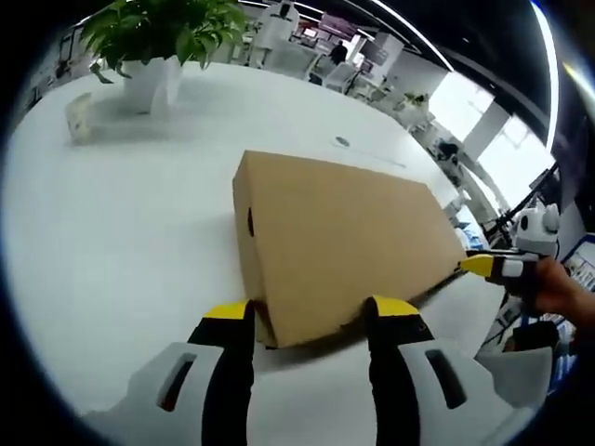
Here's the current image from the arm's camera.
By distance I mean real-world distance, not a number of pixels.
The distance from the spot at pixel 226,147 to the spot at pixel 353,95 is 405.3 centimetres.
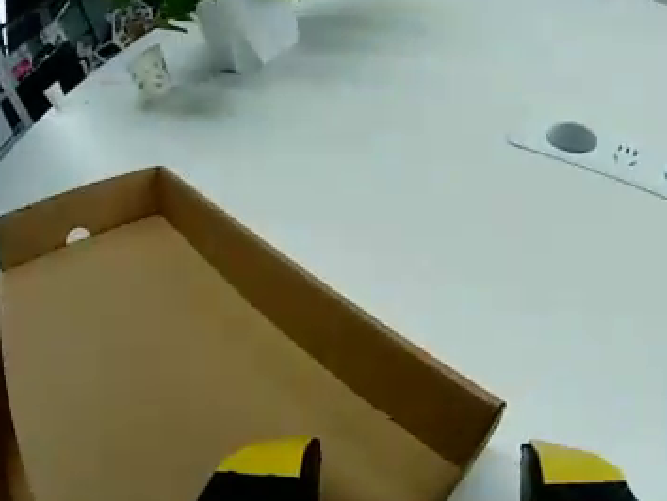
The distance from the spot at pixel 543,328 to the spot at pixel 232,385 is 15.5 centimetres.
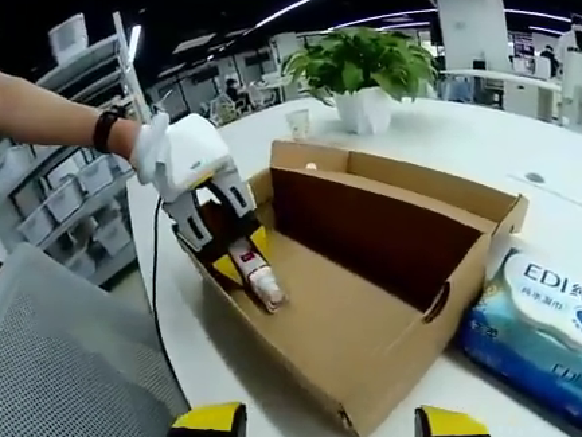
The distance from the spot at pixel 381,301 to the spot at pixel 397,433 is 12.5 centimetres.
